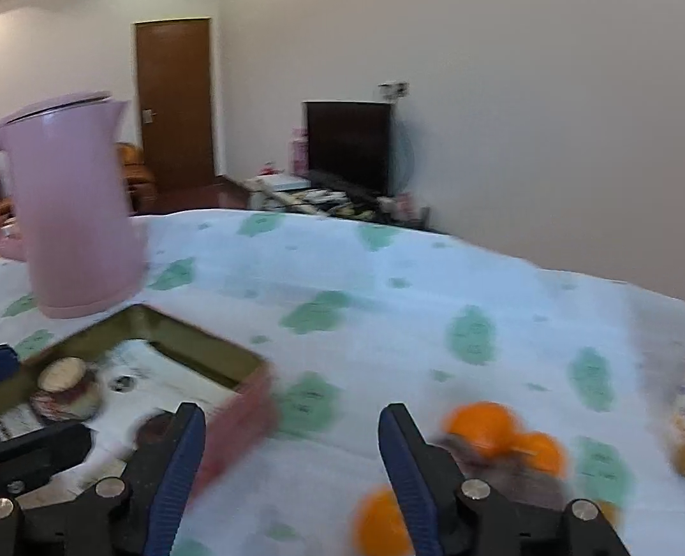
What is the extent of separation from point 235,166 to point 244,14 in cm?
158.9

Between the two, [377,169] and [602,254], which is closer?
[602,254]

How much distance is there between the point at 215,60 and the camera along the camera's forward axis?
3780mm

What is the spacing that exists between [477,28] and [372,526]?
5.414 feet

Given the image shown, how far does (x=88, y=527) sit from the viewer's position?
0.051m

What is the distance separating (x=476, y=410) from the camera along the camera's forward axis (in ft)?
0.683

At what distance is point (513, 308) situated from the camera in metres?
0.340

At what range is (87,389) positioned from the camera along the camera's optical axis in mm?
213

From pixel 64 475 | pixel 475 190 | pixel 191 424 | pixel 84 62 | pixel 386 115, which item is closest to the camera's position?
pixel 191 424

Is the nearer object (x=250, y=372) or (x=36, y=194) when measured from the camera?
(x=250, y=372)

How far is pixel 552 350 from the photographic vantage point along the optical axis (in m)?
0.314

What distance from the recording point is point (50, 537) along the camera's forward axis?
0.161 ft

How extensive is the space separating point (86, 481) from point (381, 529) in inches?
6.74

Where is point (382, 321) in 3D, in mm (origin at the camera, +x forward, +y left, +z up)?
(352, -36, -38)

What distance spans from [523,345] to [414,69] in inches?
64.78

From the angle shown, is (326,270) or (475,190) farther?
(475,190)

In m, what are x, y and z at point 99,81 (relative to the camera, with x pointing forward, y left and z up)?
(3.170, 2.442, 2.148)

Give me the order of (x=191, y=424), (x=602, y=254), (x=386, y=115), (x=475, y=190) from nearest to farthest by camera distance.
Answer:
(x=191, y=424), (x=602, y=254), (x=475, y=190), (x=386, y=115)

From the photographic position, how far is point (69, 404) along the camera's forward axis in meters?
0.202

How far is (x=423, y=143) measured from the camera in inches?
66.32

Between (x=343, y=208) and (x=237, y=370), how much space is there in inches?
64.32

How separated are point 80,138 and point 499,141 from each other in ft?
4.597

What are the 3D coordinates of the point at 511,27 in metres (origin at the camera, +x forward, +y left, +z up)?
(1.133, -0.654, 0.925)
